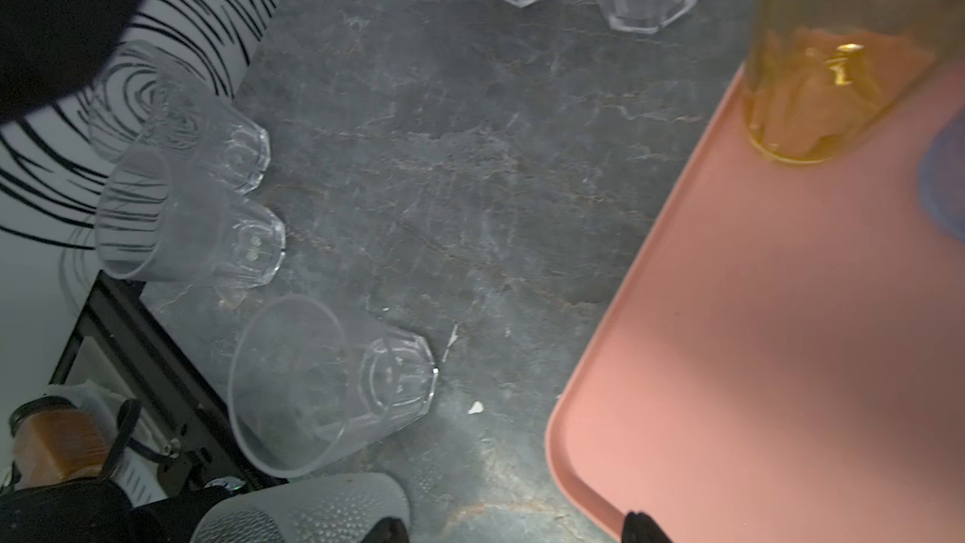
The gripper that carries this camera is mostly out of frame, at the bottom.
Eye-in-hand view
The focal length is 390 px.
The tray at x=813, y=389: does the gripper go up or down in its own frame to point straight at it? down
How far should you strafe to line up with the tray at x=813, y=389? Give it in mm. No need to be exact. right by 148
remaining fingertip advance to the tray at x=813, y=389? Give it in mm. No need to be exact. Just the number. 90
